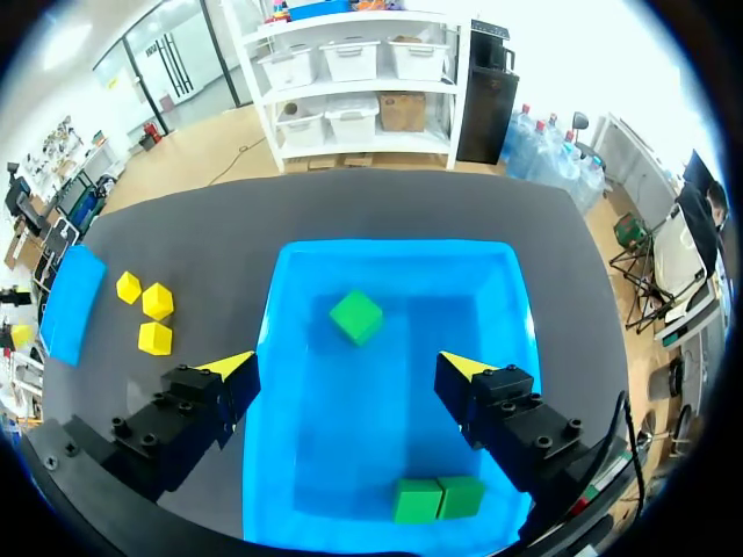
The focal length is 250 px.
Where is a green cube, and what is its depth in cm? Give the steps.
Pixel: (356, 313)
Edge pixels: (344, 330), (372, 302)
Span in pixels = sqrt((372 - 344)^2 + (330 - 302)^2) = 40 px
Actual span: about 3.1 cm
Distance from the camera = focal length * actual span / span in pixels = 250 * 3.1 / 40 = 19.4 cm
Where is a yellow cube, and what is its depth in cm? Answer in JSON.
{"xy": [156, 337], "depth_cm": 19.2}
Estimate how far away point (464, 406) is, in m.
0.085
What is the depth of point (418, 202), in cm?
27.5
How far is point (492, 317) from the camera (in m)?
0.170
